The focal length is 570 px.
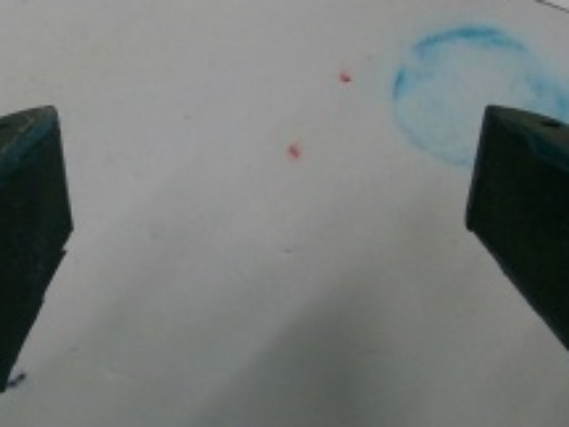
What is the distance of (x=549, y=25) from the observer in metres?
0.170

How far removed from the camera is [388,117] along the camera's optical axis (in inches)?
6.36

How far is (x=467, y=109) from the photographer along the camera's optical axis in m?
0.159

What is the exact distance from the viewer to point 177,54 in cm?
18.4

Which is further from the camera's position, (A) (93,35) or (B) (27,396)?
(A) (93,35)

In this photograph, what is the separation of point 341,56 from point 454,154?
4.7 centimetres

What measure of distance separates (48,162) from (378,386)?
83mm

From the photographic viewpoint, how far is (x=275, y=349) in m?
0.135

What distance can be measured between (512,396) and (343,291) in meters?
0.041

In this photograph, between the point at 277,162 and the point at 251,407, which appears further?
the point at 277,162

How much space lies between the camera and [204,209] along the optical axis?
0.508 feet

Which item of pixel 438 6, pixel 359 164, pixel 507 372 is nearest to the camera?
pixel 507 372

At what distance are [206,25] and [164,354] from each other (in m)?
0.111

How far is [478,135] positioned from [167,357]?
98 millimetres

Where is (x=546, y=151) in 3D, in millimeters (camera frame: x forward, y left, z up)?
(92, -41, 10)

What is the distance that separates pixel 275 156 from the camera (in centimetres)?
16.0

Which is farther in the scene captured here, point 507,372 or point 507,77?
point 507,77

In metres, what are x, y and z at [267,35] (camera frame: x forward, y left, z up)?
(0.183, 0.006, 0.058)

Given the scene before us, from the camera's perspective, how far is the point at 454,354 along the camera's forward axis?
0.424 feet

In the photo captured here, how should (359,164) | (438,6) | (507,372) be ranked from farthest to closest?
(438,6)
(359,164)
(507,372)

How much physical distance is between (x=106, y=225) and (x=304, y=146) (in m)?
0.059

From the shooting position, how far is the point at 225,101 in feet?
0.564

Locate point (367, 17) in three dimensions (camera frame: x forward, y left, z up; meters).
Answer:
(0.181, -0.026, 0.063)
